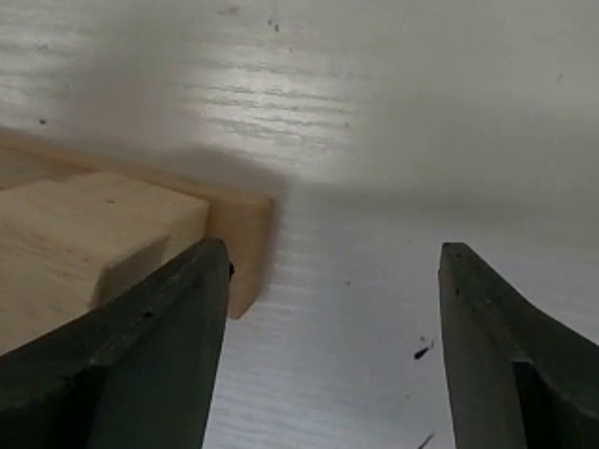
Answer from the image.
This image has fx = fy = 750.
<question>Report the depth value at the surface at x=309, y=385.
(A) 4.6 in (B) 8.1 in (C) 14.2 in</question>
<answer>B</answer>
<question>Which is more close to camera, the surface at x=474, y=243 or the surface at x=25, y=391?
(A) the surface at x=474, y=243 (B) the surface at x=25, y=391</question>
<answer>B</answer>
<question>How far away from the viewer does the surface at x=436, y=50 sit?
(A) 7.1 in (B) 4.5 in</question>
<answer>A</answer>
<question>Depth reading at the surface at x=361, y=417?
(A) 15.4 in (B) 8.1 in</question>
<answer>B</answer>
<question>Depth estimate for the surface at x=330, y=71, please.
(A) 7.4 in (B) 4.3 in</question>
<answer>A</answer>
